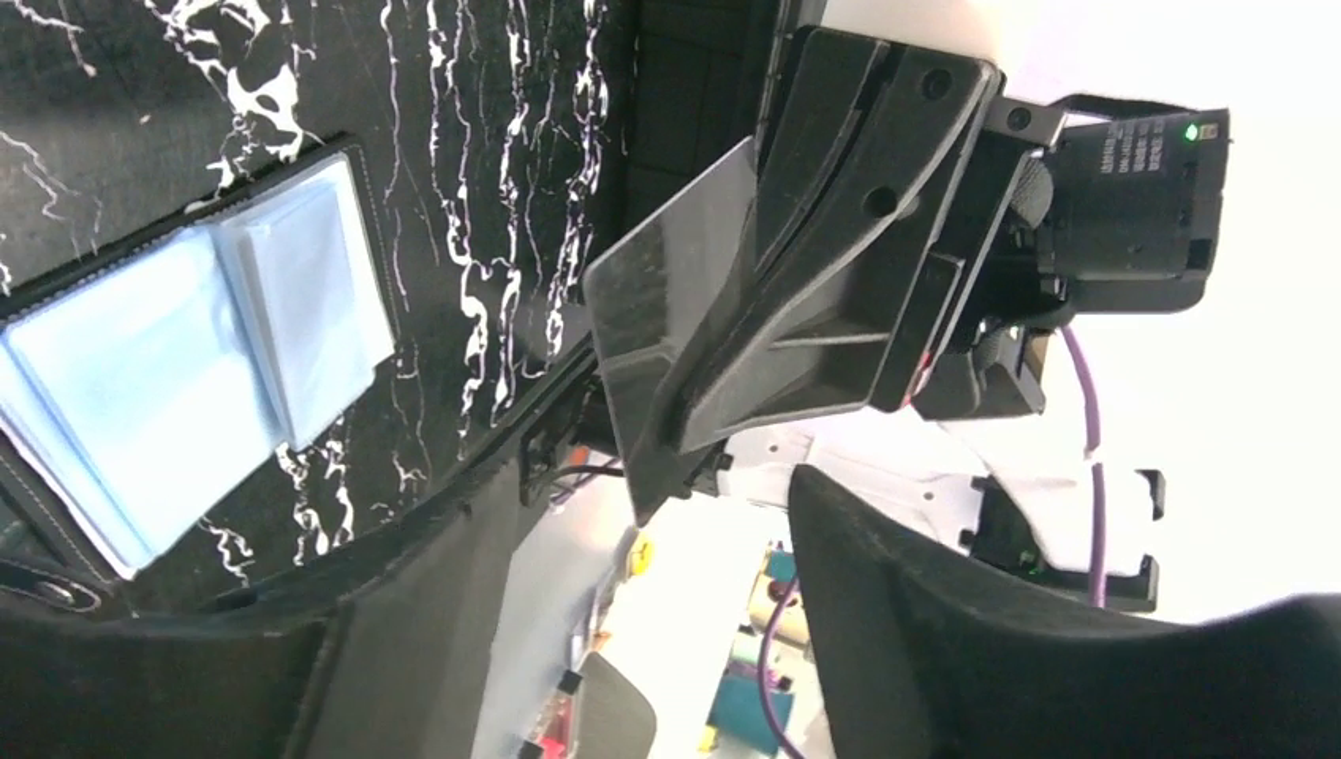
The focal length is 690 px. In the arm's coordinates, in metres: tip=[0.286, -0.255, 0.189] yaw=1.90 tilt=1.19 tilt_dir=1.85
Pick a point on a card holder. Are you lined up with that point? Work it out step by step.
Card holder: pixel (188, 356)
Going straight down, the gripper lands at: (75, 267)
Offset right in the picture ≈ 0.005 m
Offset up in the picture ≈ -0.042 m
Picture right, in the arm's axes = (cos(yaw), sin(yaw)) = (cos(1.90), sin(1.90)) = (-0.323, 0.946)
Picture up, in the arm's axes = (-sin(yaw), cos(yaw)) = (-0.946, -0.323)
Move = offset right × picture right + offset up × picture up = 0.005 × (-0.323, 0.946) + (-0.042) × (-0.946, -0.323) = (0.038, 0.018) m
Goal = tip + move = (0.286, -0.255) + (0.038, 0.018) = (0.324, -0.237) m
Distance to move = √(0.038² + 0.018²) = 0.042 m
Lined up (within 0.02 m)? 0.042 ≥ 0.02, so no
